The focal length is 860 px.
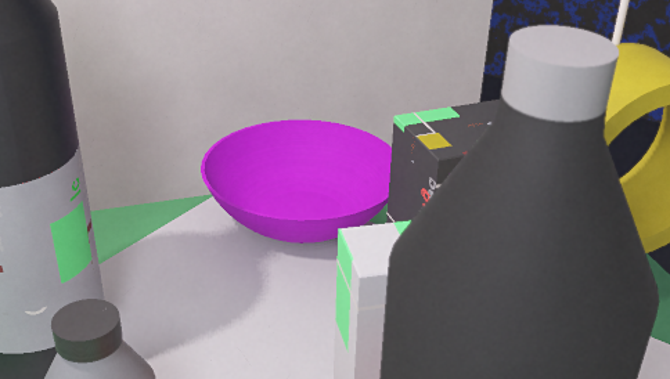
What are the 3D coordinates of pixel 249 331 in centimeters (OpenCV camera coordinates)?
(-6.0, 10.0, 60.1)

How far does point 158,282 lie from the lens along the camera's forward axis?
2.120 ft

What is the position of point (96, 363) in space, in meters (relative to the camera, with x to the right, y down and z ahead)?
(-0.108, 0.079, 0.391)

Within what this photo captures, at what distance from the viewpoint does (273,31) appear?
0.861 meters

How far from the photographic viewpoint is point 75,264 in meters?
0.513

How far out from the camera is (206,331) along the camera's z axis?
0.600 m

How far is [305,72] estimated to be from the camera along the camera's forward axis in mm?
894

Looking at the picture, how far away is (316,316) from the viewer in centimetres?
61.7

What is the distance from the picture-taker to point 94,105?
843 mm

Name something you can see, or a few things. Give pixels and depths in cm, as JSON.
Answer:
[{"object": "bottle", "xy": [512, 331], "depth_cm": 24.1}, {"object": "bowl", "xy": [299, 177], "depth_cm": 76.6}]

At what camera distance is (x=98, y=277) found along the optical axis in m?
0.547
